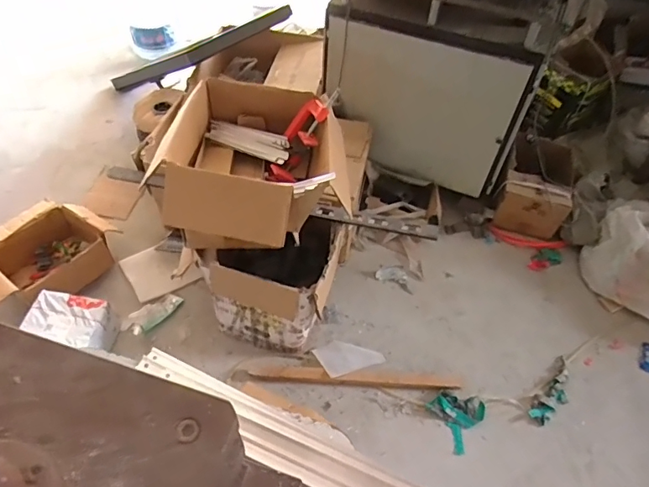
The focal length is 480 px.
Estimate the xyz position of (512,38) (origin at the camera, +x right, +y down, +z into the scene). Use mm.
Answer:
(557, -608, 1429)

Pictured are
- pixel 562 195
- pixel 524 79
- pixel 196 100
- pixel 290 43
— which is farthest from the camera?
pixel 290 43

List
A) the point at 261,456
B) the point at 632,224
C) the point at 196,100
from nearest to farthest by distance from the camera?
1. the point at 261,456
2. the point at 196,100
3. the point at 632,224

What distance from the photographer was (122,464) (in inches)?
11.56

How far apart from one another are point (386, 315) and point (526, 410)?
0.528 metres

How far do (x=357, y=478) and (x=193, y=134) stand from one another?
3.338ft

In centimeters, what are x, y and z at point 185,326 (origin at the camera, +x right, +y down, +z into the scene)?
(-46.3, 27.5, 158.8)

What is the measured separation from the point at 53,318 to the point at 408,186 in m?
1.345

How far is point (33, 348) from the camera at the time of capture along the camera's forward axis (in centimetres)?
34.1

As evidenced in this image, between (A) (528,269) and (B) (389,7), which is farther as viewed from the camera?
(A) (528,269)

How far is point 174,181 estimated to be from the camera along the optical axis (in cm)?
115.0

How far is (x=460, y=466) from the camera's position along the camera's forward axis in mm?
1407

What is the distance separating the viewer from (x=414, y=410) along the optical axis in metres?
1.505

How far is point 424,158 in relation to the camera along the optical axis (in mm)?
1907

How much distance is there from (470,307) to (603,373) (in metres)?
0.470

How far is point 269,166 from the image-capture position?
4.368 feet

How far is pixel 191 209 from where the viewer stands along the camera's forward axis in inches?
46.24

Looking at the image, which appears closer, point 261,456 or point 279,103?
point 261,456

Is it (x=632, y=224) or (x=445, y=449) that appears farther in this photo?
(x=632, y=224)

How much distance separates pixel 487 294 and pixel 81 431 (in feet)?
5.732

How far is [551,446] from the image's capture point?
144.3 cm

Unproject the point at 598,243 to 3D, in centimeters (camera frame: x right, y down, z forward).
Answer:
(101.5, -0.2, 179.5)

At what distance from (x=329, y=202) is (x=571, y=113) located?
4.583 ft
